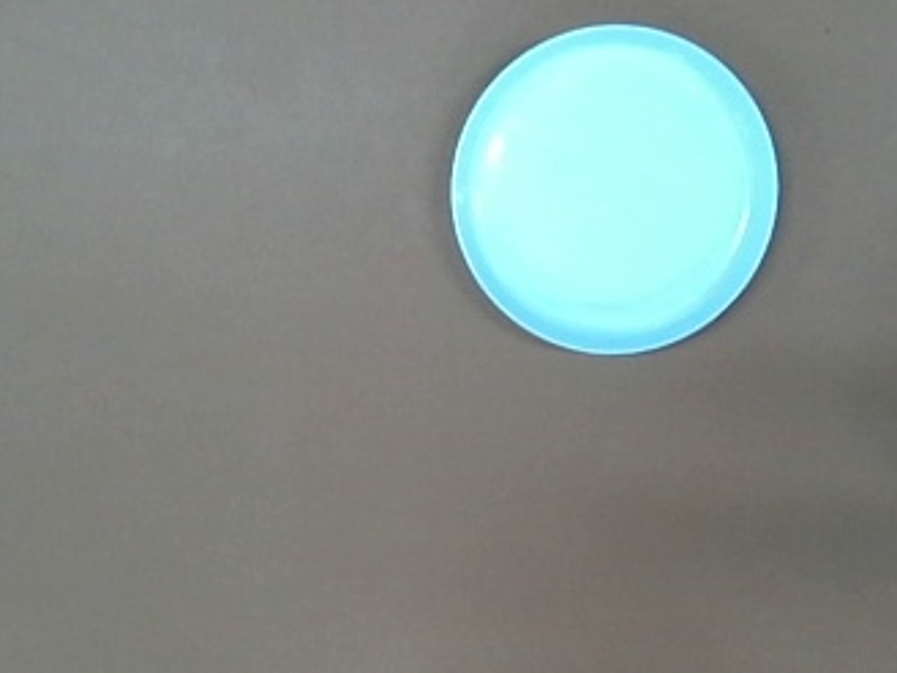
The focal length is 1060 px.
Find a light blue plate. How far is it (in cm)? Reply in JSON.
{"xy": [614, 159], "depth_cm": 61.0}
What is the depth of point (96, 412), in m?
0.651
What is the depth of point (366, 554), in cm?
66.0
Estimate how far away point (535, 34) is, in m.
0.607
